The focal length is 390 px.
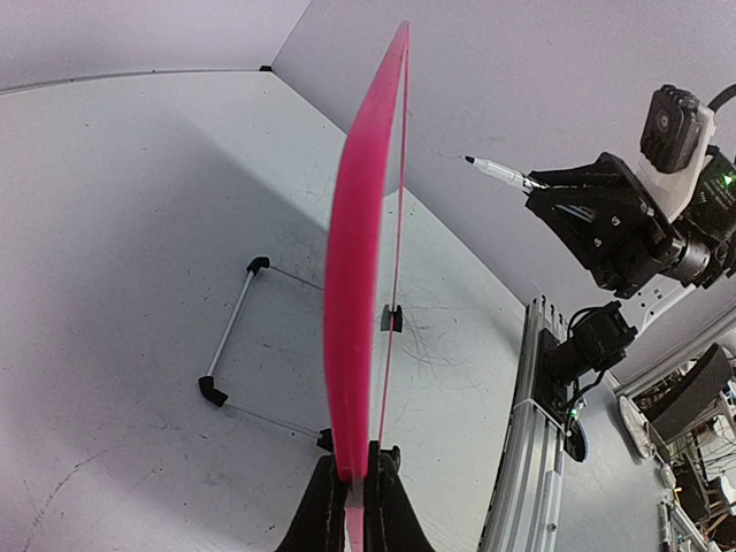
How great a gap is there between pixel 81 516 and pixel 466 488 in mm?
340

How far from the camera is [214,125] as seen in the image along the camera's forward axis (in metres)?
0.504

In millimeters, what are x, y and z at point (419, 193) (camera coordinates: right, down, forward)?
(121, -149, 761)

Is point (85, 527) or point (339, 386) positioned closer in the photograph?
point (339, 386)

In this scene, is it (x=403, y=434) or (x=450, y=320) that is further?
(x=450, y=320)

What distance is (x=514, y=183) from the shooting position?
230 mm

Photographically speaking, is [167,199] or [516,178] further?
[167,199]

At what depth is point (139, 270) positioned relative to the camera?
300mm

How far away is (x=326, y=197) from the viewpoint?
0.545 metres

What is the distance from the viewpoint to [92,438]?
19.7 centimetres

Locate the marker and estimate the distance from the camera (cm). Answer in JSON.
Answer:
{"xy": [497, 173], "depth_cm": 22.7}

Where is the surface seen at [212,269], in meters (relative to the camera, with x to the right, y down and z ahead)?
(-0.136, 0.001, 0.349)

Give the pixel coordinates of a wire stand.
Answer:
(225, 332)

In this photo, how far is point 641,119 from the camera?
0.526m

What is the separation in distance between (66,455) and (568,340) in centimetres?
63.6

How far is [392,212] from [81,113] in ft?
1.582

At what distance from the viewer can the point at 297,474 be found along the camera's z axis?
0.268m

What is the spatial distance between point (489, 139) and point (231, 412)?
2.037ft

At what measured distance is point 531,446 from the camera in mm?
426
